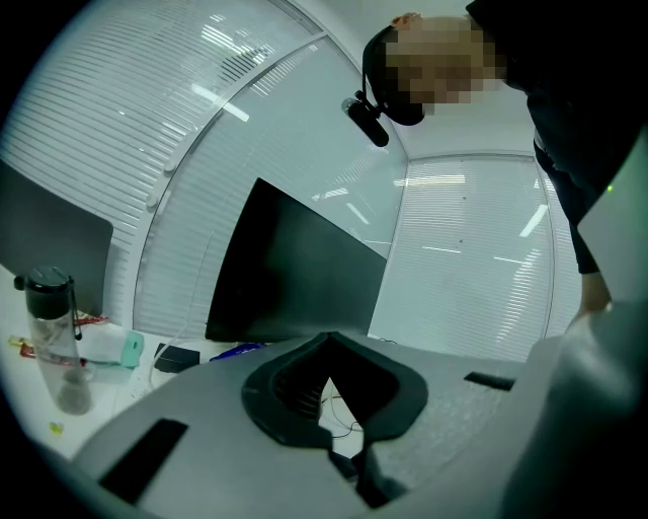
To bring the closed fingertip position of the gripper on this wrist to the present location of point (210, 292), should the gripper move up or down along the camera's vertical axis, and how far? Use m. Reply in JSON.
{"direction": "down", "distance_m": 0.050}

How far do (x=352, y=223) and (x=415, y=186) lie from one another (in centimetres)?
84.3

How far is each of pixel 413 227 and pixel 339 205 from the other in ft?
2.346

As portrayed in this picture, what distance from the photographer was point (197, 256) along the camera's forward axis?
357 mm

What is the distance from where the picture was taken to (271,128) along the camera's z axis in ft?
1.396

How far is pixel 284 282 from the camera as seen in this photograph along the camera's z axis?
14.53 inches

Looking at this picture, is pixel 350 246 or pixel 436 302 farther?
pixel 436 302

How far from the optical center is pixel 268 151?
1.445 ft

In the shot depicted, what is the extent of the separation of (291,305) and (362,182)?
0.751 m

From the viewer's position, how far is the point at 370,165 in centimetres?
82.6

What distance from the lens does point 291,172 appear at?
512 mm

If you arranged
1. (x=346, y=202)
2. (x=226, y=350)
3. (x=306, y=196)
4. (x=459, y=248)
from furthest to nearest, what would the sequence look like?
(x=459, y=248), (x=346, y=202), (x=306, y=196), (x=226, y=350)

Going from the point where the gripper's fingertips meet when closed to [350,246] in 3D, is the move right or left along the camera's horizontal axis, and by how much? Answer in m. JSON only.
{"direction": "right", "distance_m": 0.080}

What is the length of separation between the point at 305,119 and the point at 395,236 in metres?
0.999

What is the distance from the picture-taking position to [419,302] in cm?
90.8

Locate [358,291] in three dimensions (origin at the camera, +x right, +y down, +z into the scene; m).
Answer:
(0.130, 0.129, 0.573)

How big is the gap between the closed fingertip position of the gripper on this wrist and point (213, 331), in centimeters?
30.8

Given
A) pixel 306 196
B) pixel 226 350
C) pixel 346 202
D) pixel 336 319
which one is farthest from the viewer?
pixel 346 202

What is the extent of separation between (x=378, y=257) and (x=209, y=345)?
688 millimetres

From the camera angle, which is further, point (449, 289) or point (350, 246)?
point (449, 289)

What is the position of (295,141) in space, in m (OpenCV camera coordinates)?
(-0.114, -0.445, 0.494)

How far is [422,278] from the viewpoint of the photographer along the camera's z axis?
0.941 metres

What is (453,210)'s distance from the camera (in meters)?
0.894

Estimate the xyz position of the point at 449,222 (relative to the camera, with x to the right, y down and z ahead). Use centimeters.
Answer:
(88.1, -25.3, 90.0)

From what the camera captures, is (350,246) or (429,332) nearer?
(350,246)

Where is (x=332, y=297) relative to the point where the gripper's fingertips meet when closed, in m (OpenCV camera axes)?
(0.016, 0.075, 0.374)

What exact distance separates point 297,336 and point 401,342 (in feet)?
2.786
